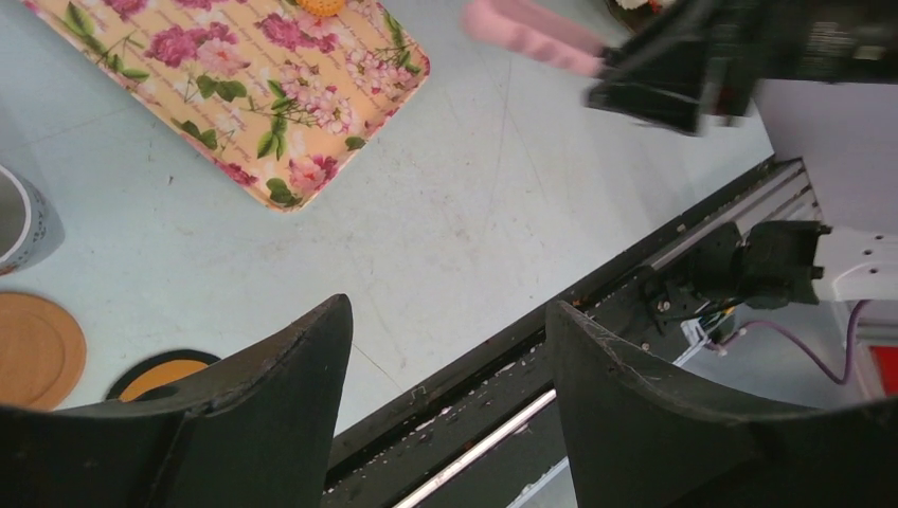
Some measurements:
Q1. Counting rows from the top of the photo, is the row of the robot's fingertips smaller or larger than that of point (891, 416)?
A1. smaller

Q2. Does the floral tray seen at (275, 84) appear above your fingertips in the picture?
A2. yes

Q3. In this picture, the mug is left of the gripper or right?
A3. left

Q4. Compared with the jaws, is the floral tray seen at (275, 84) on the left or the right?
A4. left

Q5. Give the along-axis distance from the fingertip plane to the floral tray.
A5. around 27.9 centimetres

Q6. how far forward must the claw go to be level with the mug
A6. around 9.1 centimetres

